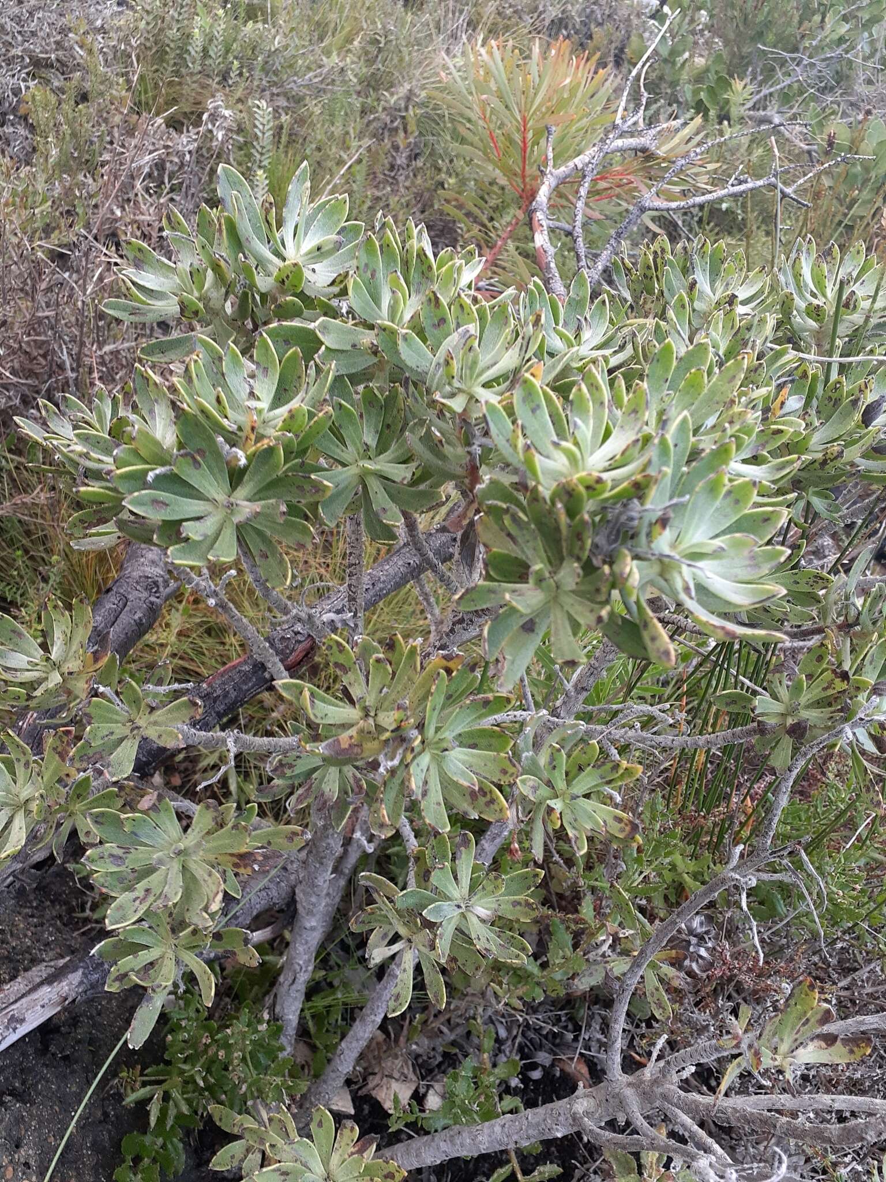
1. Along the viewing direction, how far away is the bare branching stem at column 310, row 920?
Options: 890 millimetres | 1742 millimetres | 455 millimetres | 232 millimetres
890 millimetres
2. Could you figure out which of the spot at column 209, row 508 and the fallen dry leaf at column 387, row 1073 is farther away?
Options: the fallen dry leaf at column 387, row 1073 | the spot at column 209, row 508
the fallen dry leaf at column 387, row 1073
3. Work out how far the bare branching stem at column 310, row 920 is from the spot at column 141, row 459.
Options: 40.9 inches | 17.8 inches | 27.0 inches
17.8 inches
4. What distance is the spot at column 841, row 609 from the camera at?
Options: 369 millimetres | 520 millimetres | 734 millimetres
734 millimetres
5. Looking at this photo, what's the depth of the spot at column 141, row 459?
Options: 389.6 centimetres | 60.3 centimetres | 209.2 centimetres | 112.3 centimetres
60.3 centimetres
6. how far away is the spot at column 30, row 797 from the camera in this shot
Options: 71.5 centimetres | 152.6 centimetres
71.5 centimetres
